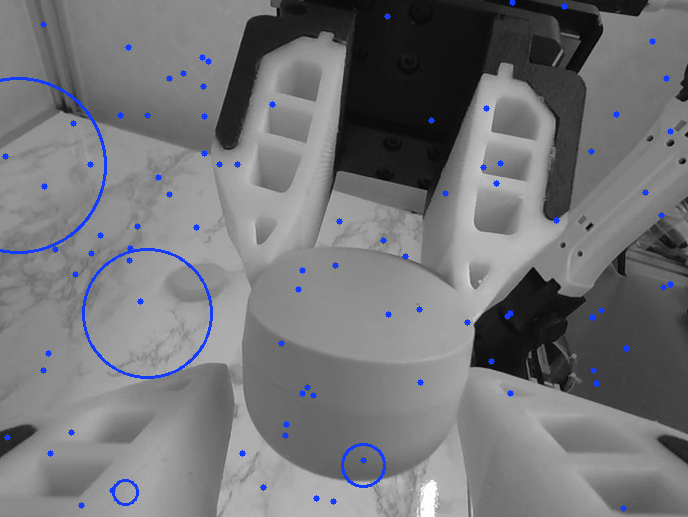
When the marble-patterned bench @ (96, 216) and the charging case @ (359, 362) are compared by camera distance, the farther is the marble-patterned bench.
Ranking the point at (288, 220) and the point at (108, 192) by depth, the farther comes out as the point at (108, 192).
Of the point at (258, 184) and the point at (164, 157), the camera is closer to the point at (258, 184).
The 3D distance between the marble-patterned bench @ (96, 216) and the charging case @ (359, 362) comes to 602 mm.
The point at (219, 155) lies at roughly 95 mm from the camera.
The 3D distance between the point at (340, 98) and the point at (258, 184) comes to 30 mm.
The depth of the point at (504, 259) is 91 mm.
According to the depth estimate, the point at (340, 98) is 105 mm from the camera.
